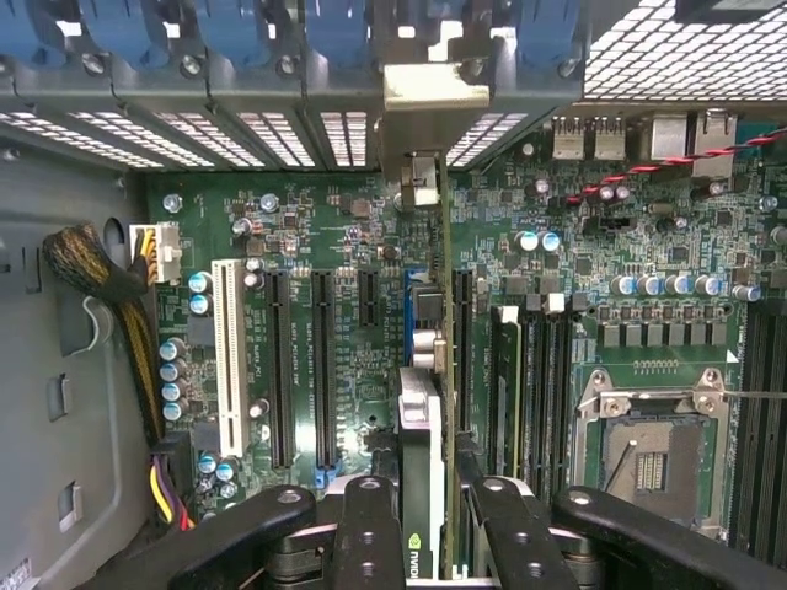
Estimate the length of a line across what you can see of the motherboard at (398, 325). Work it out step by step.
Physical size ~ 27.5 cm
Opposite edges: (158, 315), (745, 340)
Apparent size = sqrt((745 - 158)**2 + (340 - 315)**2) = 588 px
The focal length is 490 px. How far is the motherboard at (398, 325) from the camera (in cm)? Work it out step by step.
Distance from the camera = focal length * physical size / apparent size = 490 * 27.5 / 588 = 22.9 cm
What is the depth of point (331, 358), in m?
0.22
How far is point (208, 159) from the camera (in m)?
0.18
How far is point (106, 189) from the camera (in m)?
0.19
